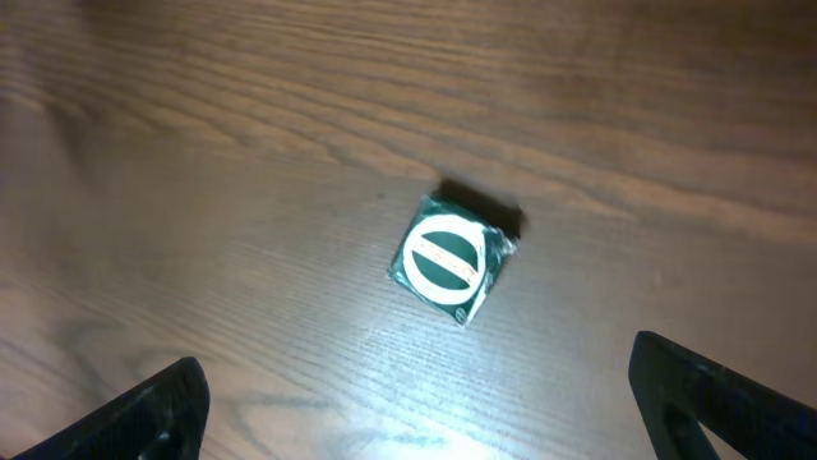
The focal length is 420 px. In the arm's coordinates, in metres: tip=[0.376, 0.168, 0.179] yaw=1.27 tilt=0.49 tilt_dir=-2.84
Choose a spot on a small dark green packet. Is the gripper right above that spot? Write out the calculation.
Small dark green packet: at (455, 249)
Spot straight below the gripper: (483, 280)
Gap right in the image ≈ -0.019 m
Gap up in the image ≈ 0.017 m
Image right, in the arm's axes = (cos(yaw), sin(yaw)) = (cos(1.27), sin(1.27)) = (0.296, 0.955)
Image up, in the arm's axes = (-sin(yaw), cos(yaw)) = (-0.955, 0.296)
Move = gap right × image right + gap up × image up = -0.019 × (0.296, 0.955) + 0.017 × (-0.955, 0.296) = (-0.022, -0.013) m
Target = tip + move = (0.376, 0.168) + (-0.022, -0.013) = (0.354, 0.155) m
Distance to move = √((-0.022)² + (-0.013)²) = 0.026 m
Lined up (within 0.02 m)? 0.026 ≥ 0.02, so no
